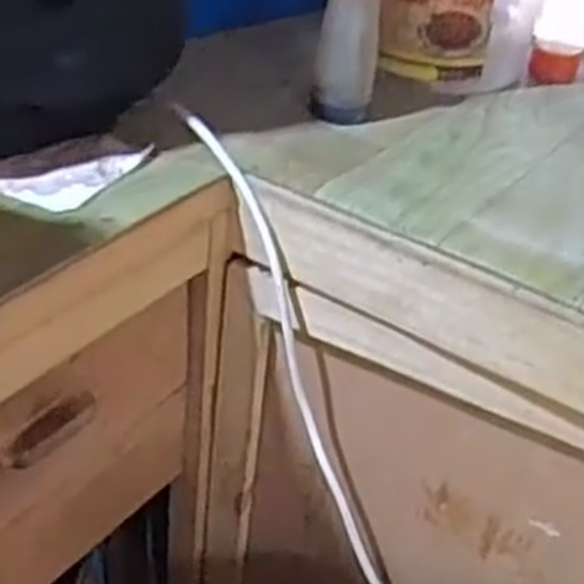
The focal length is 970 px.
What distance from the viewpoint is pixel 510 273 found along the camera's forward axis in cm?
77.7

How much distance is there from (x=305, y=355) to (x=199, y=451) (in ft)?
0.60

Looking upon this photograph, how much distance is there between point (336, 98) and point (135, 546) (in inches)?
21.26

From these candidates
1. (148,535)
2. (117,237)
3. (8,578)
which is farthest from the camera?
(148,535)

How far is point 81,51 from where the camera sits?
0.81m

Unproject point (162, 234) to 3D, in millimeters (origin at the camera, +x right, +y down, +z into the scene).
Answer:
(-107, -47, 810)

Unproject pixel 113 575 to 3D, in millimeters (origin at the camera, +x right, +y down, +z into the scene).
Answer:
(-202, 321, 1070)

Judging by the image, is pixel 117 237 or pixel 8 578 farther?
pixel 8 578

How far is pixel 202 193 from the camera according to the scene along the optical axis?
2.781 ft

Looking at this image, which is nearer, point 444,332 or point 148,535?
point 444,332

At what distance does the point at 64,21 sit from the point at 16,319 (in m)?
0.25

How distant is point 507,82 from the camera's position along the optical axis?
3.612 ft

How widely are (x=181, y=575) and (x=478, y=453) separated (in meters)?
0.45

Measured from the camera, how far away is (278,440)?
39.23 inches

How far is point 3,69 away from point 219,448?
44.2 centimetres

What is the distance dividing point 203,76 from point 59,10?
0.877 feet

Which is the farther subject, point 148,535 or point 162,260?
point 148,535

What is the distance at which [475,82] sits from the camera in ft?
3.52

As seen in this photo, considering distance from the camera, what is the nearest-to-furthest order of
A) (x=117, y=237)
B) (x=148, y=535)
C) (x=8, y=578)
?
(x=117, y=237)
(x=8, y=578)
(x=148, y=535)

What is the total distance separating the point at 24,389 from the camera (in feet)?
2.53

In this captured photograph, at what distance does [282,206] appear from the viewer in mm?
856

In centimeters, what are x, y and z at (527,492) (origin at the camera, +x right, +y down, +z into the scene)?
(20.9, 17.8, 86.0)

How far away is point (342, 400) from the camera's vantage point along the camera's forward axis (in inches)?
36.45
